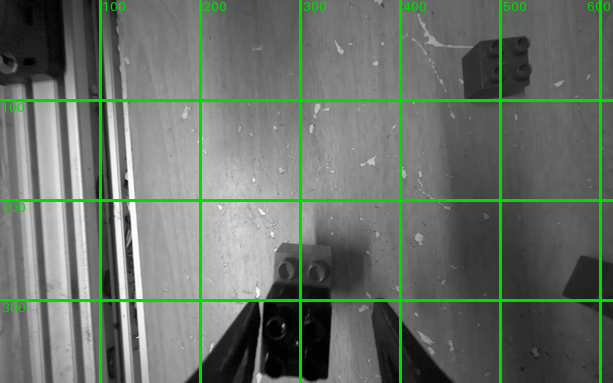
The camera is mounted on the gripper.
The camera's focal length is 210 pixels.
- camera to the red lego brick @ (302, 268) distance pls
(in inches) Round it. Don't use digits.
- Four inches
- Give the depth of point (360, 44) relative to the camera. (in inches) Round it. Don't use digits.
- Seven inches
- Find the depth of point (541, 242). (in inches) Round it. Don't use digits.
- Six inches
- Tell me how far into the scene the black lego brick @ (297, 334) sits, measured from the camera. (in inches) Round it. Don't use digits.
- Four inches
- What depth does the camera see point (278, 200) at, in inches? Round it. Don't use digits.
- Seven inches
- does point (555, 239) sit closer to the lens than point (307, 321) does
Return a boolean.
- False
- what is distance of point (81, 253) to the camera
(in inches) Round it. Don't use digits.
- Seven inches
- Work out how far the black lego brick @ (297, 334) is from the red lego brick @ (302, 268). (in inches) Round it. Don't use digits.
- One inch
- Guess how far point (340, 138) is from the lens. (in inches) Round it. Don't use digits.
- Seven inches
